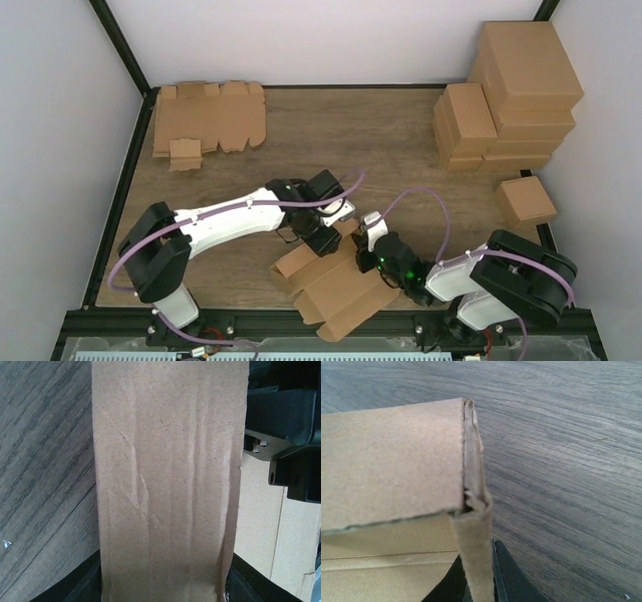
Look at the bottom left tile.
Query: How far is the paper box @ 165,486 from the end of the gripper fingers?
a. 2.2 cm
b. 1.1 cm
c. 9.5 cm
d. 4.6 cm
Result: d
